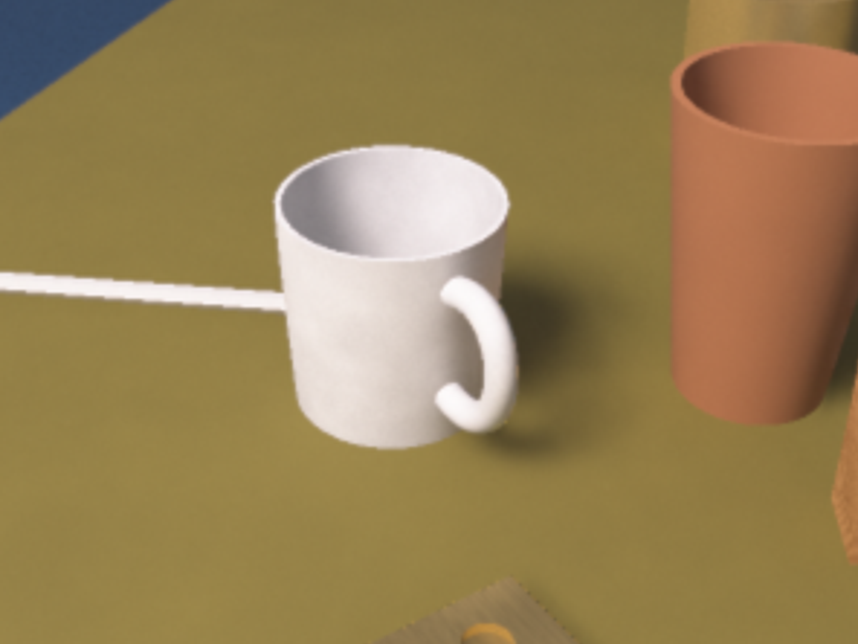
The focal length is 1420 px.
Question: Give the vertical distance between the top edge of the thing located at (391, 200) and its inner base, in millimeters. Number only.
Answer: 66

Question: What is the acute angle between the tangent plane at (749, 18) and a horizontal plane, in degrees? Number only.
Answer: 90

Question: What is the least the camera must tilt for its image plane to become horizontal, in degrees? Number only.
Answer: 56

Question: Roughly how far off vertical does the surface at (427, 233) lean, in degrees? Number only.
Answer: 3

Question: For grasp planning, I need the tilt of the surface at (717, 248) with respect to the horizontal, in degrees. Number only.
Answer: 84

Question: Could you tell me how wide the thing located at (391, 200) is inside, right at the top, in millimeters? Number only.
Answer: 69

